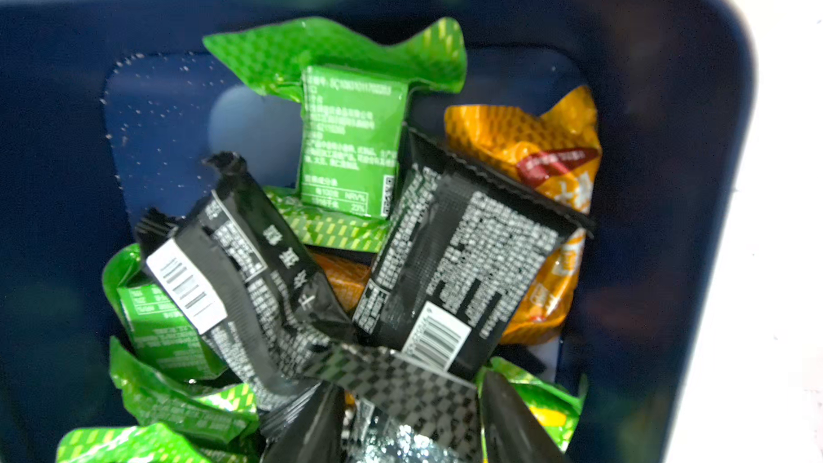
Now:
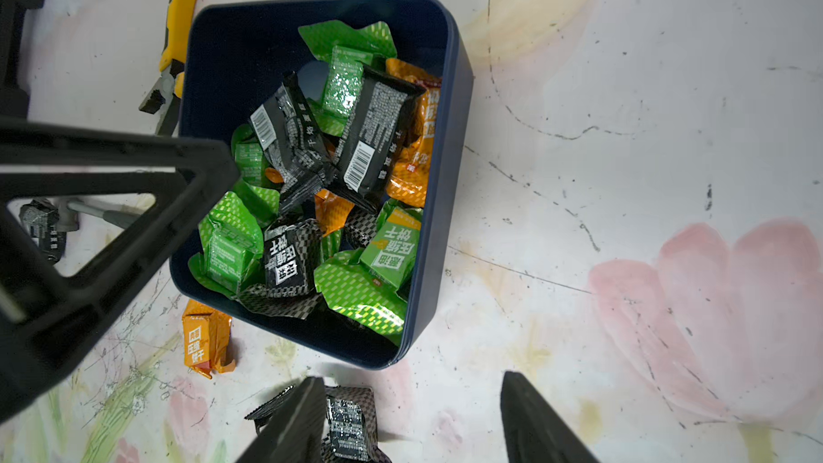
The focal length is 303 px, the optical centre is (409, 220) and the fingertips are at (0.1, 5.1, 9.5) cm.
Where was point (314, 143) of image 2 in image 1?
[312, 299]
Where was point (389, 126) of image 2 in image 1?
[509, 293]
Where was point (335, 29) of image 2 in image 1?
[307, 35]
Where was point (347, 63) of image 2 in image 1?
[346, 107]
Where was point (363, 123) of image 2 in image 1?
[436, 268]
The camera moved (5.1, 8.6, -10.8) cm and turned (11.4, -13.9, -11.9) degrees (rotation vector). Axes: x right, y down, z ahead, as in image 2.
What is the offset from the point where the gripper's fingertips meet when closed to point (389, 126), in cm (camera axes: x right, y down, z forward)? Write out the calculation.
Match in image 1: (509, 293)
Lens distortion: small
Without the rotation = (509, 293) rotated by (-11.4, 13.9, 11.9) degrees = (583, 407)
Shift in y = 407 - 126 = 281 px
Pixels from centre = 407 - 220 = 187 px
Depth = (focal length * move down - pixels from centre * move ahead) / shift = (303 * 8.6 - 187 * (-10.8)) / 281 = (2605.8 - (-2019.6)) / 281 = 4625.4 / 281 = 16.5 cm
Right of the camera ≈ -1.1 cm
Down from the camera ≈ -4.8 cm
Offset = (right, down, depth) - fingertips = (-1.1, -4.8, 16.5) - (0.1, 5.1, 9.5) = (-1.2, -9.9, 7.0) cm
Is that point where the fingertips would close? no
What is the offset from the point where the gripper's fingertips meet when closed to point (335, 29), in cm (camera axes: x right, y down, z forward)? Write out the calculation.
Match in image 1: (307, 35)
Lens distortion: small
Without the rotation = (307, 35) rotated by (-11.4, 13.9, 11.9) degrees = (418, 107)
Shift in x = 418 - 335 = 83 px
Pixels from centre = 418 - 409 = 9 px
Depth = (focal length * move right - pixels from centre * move ahead) / shift = (303 * 5.1 - 9 * (-10.8)) / 83 = (1545.3 - (-97.2)) / 83 = 1642.5 / 83 = 19.8 cm
Right of the camera ≈ -4.9 cm
Down from the camera ≈ -11.6 cm
Offset = (right, down, depth) - fingertips = (-4.9, -11.6, 19.8) - (0.1, 5.1, 9.5) = (-5.0, -16.7, 10.3) cm
Is that point where the fingertips would close? no
